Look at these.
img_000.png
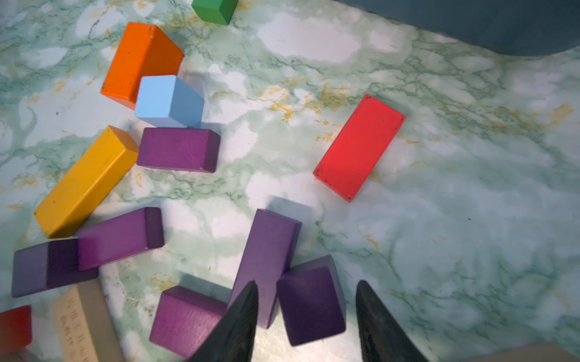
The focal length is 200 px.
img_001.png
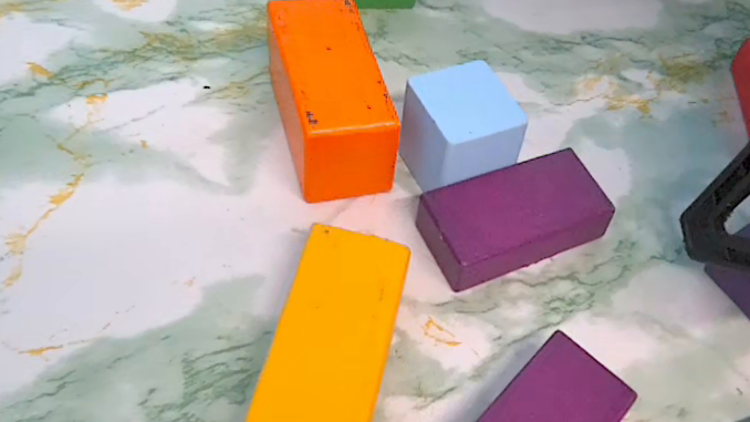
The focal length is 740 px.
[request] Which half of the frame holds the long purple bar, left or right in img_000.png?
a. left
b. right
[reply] a
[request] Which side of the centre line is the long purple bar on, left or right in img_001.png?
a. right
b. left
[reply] a
